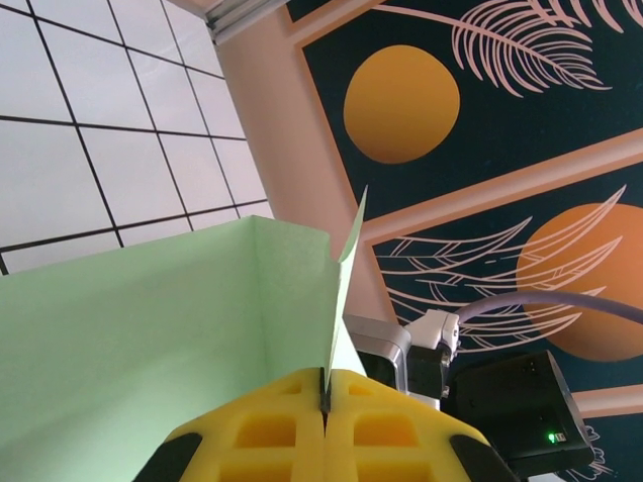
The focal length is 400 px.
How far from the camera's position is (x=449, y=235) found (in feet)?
2.093

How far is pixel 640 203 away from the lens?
53.5cm

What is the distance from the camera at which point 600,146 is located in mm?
542

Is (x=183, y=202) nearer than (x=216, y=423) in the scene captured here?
No

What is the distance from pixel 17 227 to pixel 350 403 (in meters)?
0.317

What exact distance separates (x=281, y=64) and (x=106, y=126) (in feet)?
1.244

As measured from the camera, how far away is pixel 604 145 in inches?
21.24

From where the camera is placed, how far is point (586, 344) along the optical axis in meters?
0.588

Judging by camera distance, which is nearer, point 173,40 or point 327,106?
point 173,40

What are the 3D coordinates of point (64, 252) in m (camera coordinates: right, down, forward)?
(-0.205, 0.009, 0.315)

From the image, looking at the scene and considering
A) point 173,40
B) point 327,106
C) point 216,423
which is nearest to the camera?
point 216,423

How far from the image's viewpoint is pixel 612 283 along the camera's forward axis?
564mm

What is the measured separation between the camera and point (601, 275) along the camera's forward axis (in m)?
0.567

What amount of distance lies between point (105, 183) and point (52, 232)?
0.251 ft

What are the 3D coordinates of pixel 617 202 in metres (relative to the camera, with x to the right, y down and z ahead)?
(0.406, -0.053, 0.545)

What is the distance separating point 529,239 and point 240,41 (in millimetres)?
583

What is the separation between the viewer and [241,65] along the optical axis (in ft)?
2.324

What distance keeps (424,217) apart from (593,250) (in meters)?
0.242

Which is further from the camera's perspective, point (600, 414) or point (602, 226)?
point (600, 414)

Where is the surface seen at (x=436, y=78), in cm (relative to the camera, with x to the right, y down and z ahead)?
(17.4, -24.7, 60.7)

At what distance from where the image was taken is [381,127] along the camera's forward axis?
2.122ft

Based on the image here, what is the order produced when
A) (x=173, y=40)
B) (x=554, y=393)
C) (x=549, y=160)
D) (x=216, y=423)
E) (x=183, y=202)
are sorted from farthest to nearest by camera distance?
(x=549, y=160) > (x=173, y=40) > (x=183, y=202) > (x=554, y=393) > (x=216, y=423)

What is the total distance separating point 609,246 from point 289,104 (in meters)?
0.535
